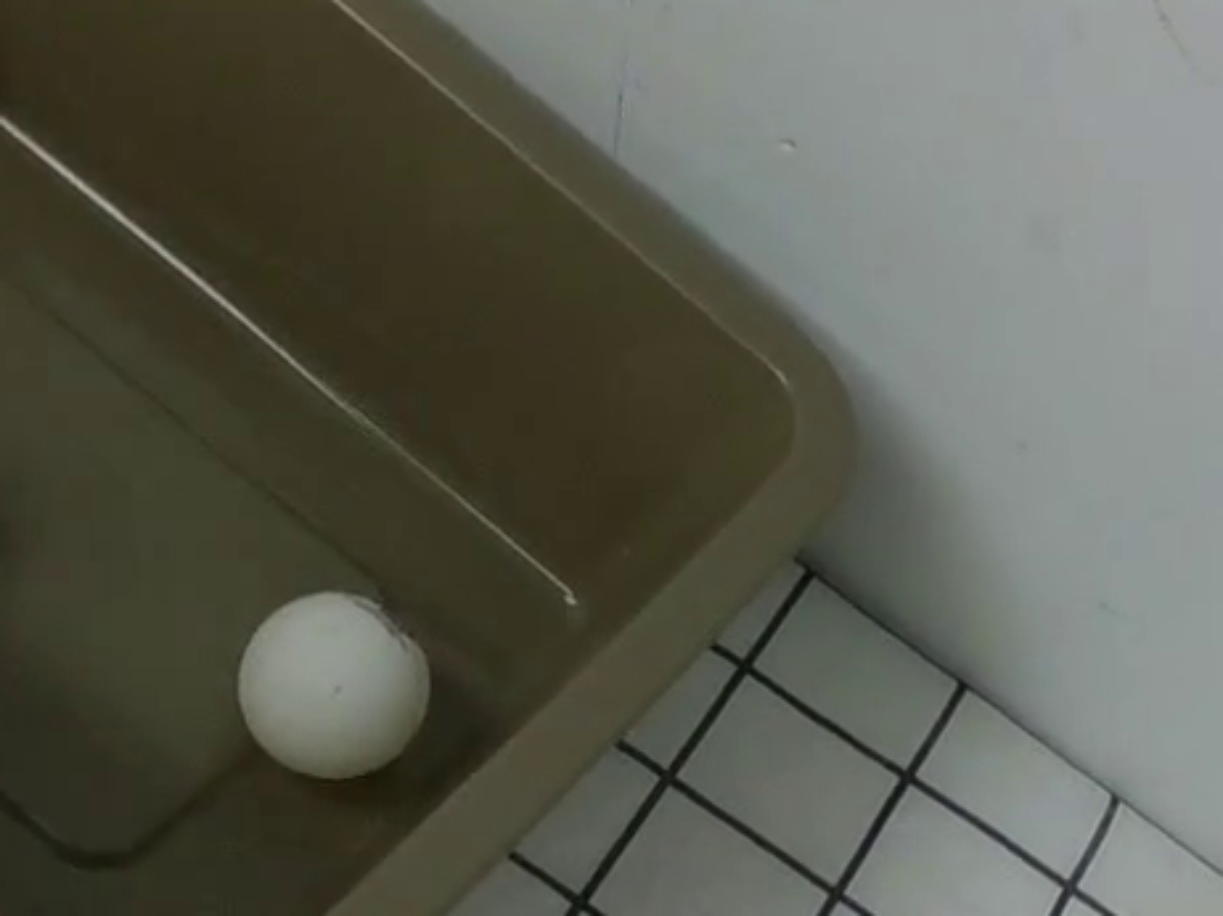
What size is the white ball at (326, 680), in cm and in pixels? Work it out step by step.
True size ≈ 3.9 cm
Edge pixels: (266, 620), (398, 753)
Apparent size = √((398 - 266)² + (753 - 620)²) = 187 px
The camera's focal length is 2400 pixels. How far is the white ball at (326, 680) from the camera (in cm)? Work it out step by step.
Depth = focal length × true size / apparent size = 2400 × 3.9 / 187 = 50.1 cm
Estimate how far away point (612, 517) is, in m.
0.558
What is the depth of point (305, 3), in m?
0.522
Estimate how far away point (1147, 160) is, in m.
0.475
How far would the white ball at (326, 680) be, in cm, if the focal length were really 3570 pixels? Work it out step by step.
Depth = focal length × true size / apparent size = 3570 × 3.9 / 187 = 74.5 cm
